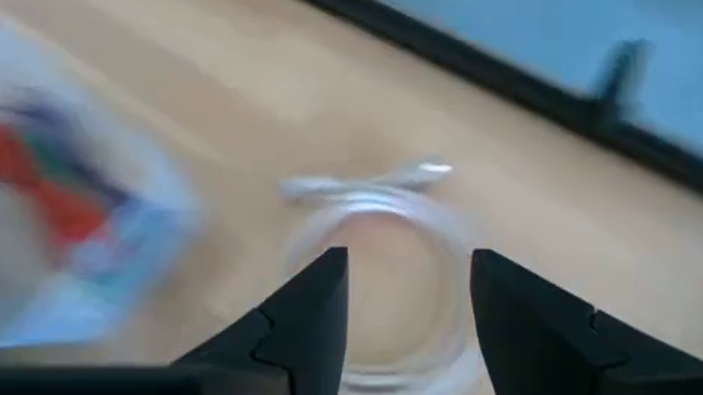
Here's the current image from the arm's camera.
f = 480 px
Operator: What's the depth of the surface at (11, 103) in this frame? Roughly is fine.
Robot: About 38 cm.
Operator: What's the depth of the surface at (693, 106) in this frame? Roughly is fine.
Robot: About 33 cm.
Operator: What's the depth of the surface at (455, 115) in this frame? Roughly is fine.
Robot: About 36 cm.
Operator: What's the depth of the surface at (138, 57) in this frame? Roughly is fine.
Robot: About 41 cm.
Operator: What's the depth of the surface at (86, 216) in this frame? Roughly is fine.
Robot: About 31 cm.
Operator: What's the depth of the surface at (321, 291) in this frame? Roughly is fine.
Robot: About 8 cm.
